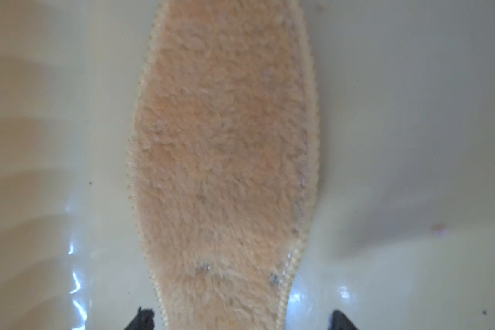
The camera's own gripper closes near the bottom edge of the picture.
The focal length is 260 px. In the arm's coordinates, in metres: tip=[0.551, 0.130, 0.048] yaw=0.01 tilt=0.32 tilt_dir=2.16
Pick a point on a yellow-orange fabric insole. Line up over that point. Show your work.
Yellow-orange fabric insole: pixel (224, 144)
Going straight down, the gripper lands at: (249, 279)
Offset right in the picture ~ -0.009 m
Offset up in the picture ~ 0.058 m
Picture right, in the arm's axes = (cos(yaw), sin(yaw)) = (cos(0.01), sin(0.01)) = (1.000, 0.010)
Picture up, in the arm's axes = (-sin(yaw), cos(yaw)) = (-0.010, 1.000)
Move = offset right * picture right + offset up * picture up = -0.009 * (1.000, 0.010) + 0.058 * (-0.010, 1.000) = (-0.010, 0.058) m
Goal = tip + move = (0.551, 0.130) + (-0.010, 0.058) = (0.541, 0.188) m
Length of the move = sqrt((-0.010)**2 + 0.058**2) = 0.059 m
Already lined up (within 0.02 m)? 0.059 >= 0.02, so no
